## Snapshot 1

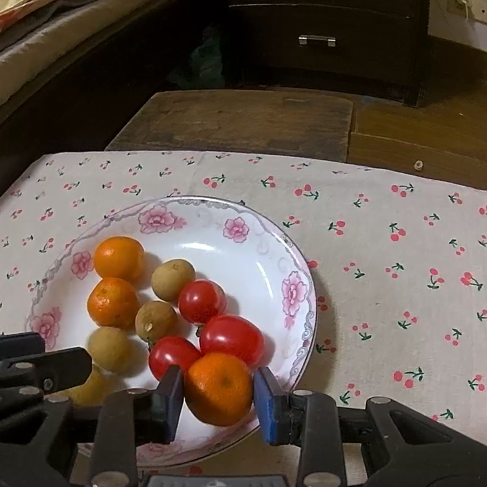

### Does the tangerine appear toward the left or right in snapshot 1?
left

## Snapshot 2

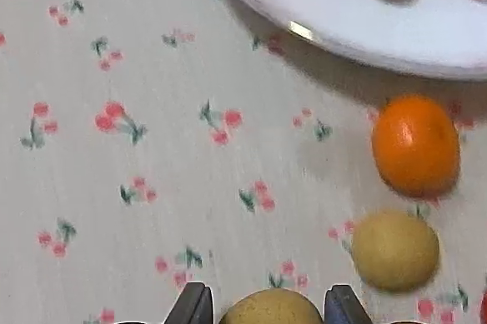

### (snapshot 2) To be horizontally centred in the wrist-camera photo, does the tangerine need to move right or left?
left

